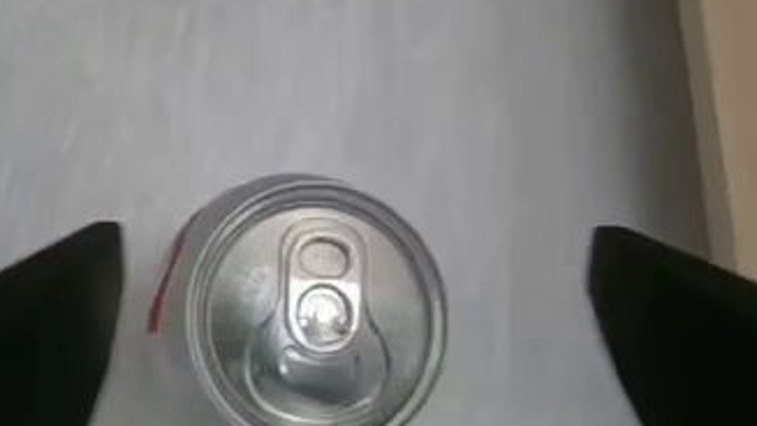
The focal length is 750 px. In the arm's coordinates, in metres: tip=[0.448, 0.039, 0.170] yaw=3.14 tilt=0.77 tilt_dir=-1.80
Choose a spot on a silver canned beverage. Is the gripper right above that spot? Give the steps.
Silver canned beverage: at (306, 316)
Spot straight below the gripper: (299, 302)
Gap right in the picture: about 0.002 m
Gap up in the picture: about -0.003 m
Picture right, in the arm's axes = (cos(yaw), sin(yaw)) = (cos(3.14), sin(3.14)) = (-1.000, 0.002)
Picture up, in the arm's axes = (-sin(yaw), cos(yaw)) = (-0.002, -1.000)
Move = gap right * picture right + gap up * picture up = 0.002 * (-1.000, 0.002) + (-0.003) * (-0.002, -1.000) = (-0.002, 0.003) m
New position = tip + move = (0.448, 0.039) + (-0.002, 0.003) = (0.446, 0.042) m
Length of the move = sqrt((-0.002)^2 + 0.003^2) = 0.004 m
Lined up (within 0.02 m)? 0.004 < 0.02, so yes
